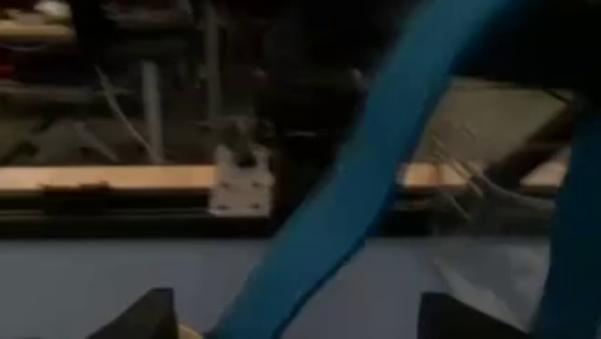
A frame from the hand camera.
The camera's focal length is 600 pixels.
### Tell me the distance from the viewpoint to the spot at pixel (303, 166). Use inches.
19.9in from the camera.

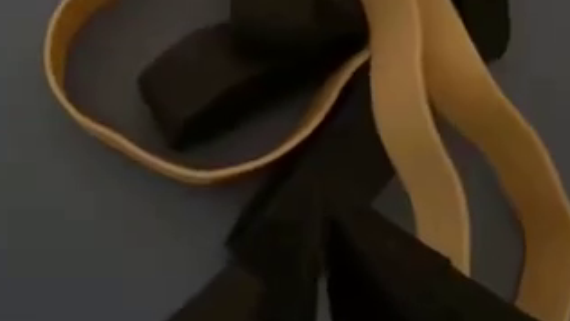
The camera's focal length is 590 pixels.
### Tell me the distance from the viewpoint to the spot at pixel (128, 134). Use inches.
6.0in from the camera.

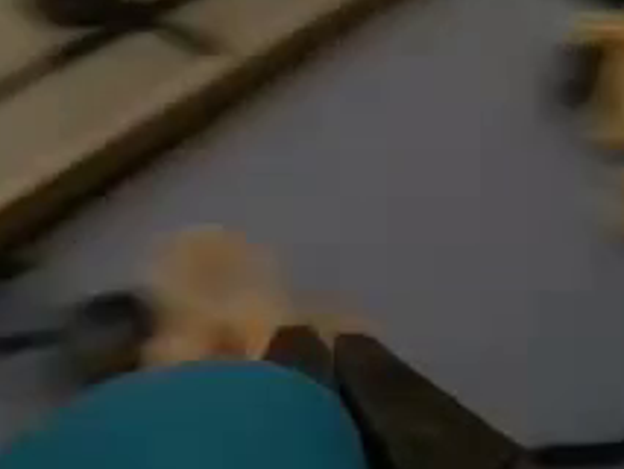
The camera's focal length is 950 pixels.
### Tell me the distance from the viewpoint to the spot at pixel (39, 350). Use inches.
15.3in from the camera.

